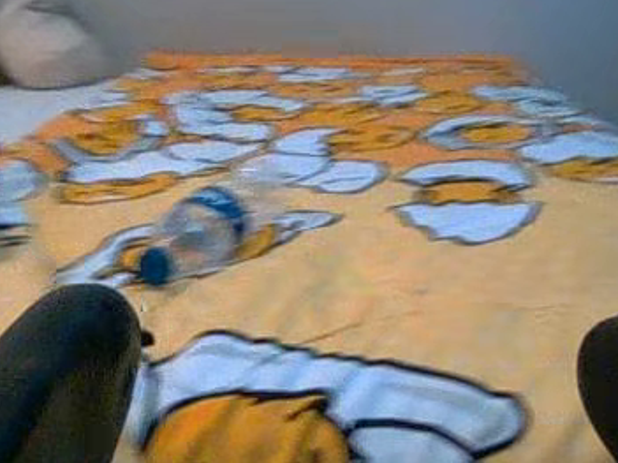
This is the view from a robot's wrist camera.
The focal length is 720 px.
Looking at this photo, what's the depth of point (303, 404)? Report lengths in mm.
Estimated at 448 millimetres.
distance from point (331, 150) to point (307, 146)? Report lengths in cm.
3.5 centimetres
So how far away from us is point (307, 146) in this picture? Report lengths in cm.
93.5 centimetres from the camera.
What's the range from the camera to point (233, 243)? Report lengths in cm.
It's about 60.7 centimetres away.
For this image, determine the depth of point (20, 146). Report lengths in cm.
The camera is 98.8 centimetres from point (20, 146).
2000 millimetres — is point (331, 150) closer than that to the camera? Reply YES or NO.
YES
